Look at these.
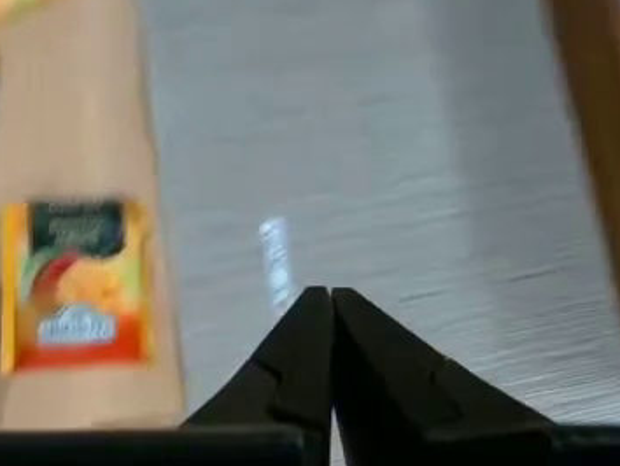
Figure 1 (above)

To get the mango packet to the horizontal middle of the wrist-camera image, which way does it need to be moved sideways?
Right.
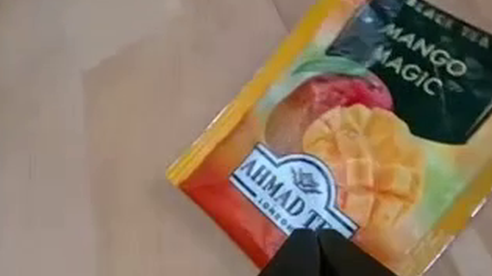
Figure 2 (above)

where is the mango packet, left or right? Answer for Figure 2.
Right.
